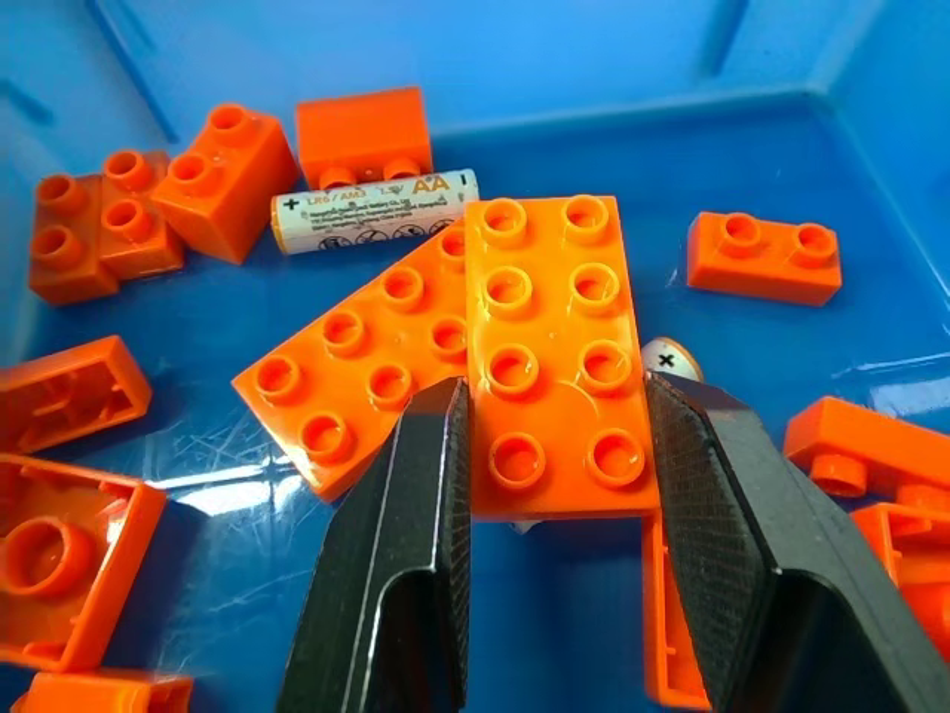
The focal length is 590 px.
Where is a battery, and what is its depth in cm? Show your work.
Position in the image: (417, 207)
Edge pixels: (273, 227), (476, 198)
Size in the image = √((476 − 273)² + (227 − 198)²) = 205 px
Physical size ≈ 4.9 cm
Depth = focal length × physical size / size in the image = 590 × 4.9 / 205 = 14.1 cm
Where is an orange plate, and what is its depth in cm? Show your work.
Position in the image: (561, 449)
Edge pixels: (469, 360), (638, 355)
Size in the image = √((638 − 469)² + (360 − 355)²) = 169 px
Physical size ≈ 2.9 cm
Depth = focal length × physical size / size in the image = 590 × 2.9 / 169 = 10.1 cm
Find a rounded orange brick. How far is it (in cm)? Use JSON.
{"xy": [515, 453], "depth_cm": 9.3}
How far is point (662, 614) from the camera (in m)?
0.10
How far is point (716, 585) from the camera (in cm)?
6.8
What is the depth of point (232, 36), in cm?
13.8
